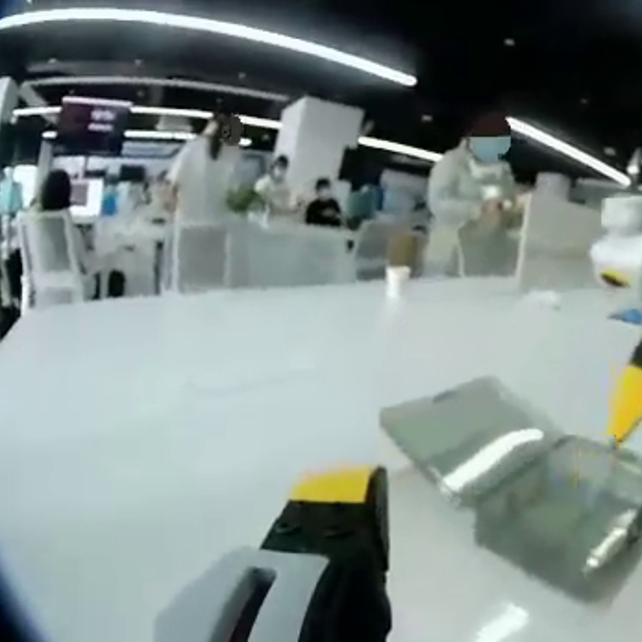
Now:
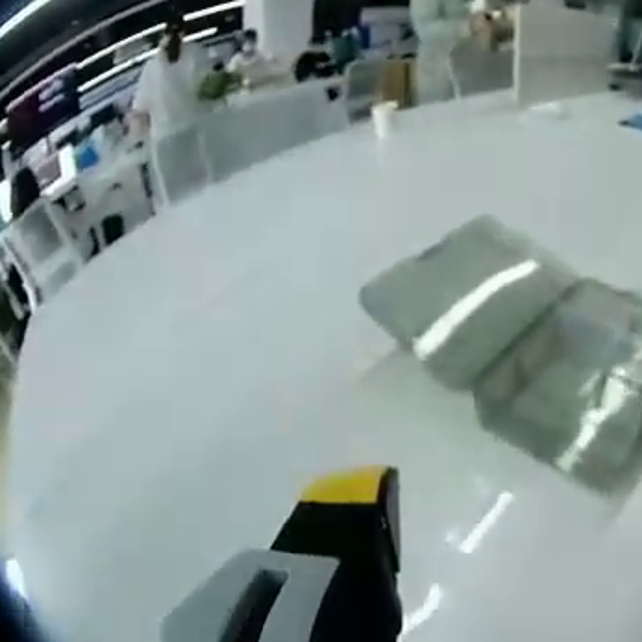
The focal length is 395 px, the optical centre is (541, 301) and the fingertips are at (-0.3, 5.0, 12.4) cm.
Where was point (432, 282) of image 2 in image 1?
[443, 418]
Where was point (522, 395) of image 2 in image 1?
[516, 521]
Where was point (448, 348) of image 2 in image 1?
[454, 472]
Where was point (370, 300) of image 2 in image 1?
[388, 420]
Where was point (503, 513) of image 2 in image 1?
[495, 614]
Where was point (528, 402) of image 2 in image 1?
[521, 527]
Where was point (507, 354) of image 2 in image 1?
[506, 484]
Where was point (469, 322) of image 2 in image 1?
[474, 454]
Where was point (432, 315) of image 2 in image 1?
[442, 443]
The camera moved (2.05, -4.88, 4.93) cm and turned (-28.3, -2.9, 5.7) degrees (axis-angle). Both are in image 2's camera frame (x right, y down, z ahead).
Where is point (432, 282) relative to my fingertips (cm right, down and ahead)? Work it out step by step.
In image 1: (443, 418)
Lens distortion: too large to triangulate
Depth by eye ≈ 32.2 cm
Right of the camera ≈ -9.2 cm
Down from the camera ≈ -1.6 cm
Offset = (right, down, depth) - fingertips = (-9.2, -1.6, 32.2) - (-0.3, 5.0, 12.4) = (-8.9, -6.6, 19.8) cm
Between the fingers? no
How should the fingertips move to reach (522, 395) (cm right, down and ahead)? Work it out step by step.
In image 1: (516, 521)
Lens distortion: too large to triangulate
Depth by eye ≈ 29.5 cm
Right of the camera ≈ -1.5 cm
Down from the camera ≈ 7.2 cm
Offset = (right, down, depth) - fingertips = (-1.5, 7.2, 29.5) - (-0.3, 5.0, 12.4) = (-1.2, 2.2, 17.1) cm
Between the fingers? no
